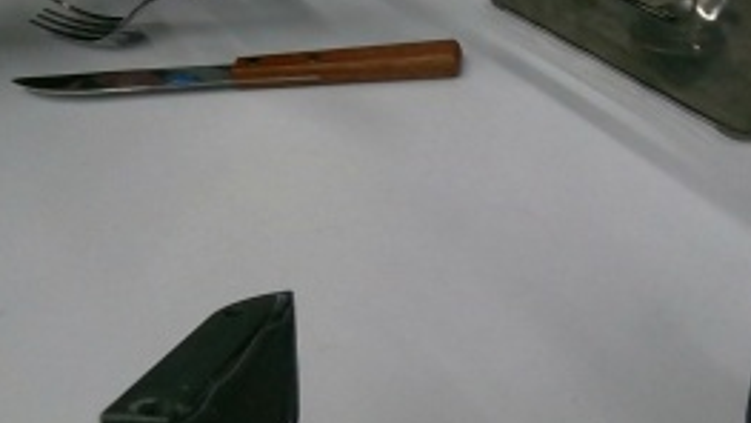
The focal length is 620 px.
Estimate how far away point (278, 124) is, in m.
0.248
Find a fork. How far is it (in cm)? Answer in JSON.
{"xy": [81, 27], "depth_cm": 31.5}
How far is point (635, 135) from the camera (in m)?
0.222
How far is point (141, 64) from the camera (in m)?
0.287
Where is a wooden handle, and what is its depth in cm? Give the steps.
Position in the image: (415, 58)
Opposite edges: (232, 70), (460, 58)
Size in the image = √((460 - 232)² + (70 - 58)²) = 228 px
Physical size ≈ 9.5 cm
Distance = focal length · physical size / size in the image = 620 · 9.5 / 228 = 25.8 cm
